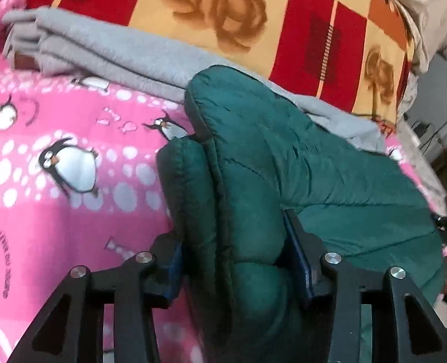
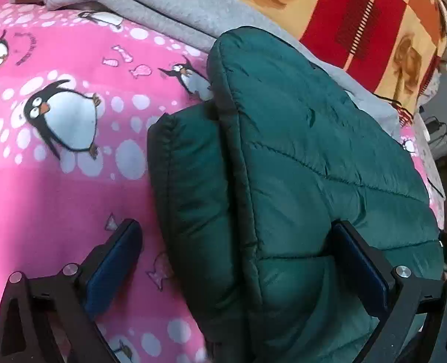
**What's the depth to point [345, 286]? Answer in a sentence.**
That's 91 mm.

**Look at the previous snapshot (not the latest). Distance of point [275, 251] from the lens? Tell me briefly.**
97 mm or so.

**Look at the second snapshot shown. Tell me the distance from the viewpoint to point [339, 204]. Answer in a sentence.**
It's roughly 110 mm from the lens.

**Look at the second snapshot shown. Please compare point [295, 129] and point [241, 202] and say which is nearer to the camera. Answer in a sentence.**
Point [241, 202] is closer to the camera.

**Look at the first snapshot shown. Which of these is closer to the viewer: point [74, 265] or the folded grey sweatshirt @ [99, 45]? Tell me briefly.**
Point [74, 265], it seems.

